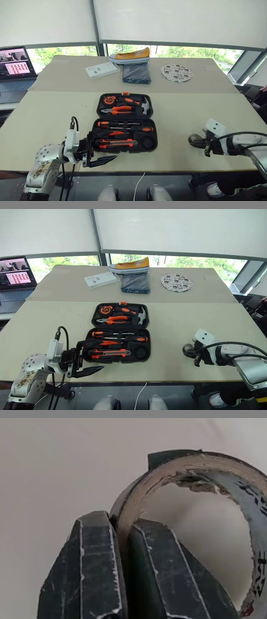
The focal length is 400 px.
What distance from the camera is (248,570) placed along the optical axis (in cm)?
11.5

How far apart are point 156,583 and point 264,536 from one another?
0.054m

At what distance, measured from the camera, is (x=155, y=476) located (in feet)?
0.360

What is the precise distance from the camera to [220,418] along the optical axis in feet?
0.393

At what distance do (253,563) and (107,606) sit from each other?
6.4 centimetres

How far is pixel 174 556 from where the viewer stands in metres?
0.081

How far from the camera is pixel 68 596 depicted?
6.7 centimetres

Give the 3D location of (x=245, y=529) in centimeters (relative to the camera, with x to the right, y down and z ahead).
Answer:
(3.1, 0.3, 11.7)

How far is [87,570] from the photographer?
7.1cm

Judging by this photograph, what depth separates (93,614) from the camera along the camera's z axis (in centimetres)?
6.2

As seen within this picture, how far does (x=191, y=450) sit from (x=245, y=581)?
39mm

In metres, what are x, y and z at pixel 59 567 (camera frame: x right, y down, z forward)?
(-0.014, 0.009, 0.076)

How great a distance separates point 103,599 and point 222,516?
6.1 cm

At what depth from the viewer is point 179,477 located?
0.114 meters

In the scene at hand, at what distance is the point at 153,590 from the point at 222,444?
2.42 inches

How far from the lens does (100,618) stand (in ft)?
0.202

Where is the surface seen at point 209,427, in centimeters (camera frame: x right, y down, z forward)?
(2.2, -2.6, 11.9)
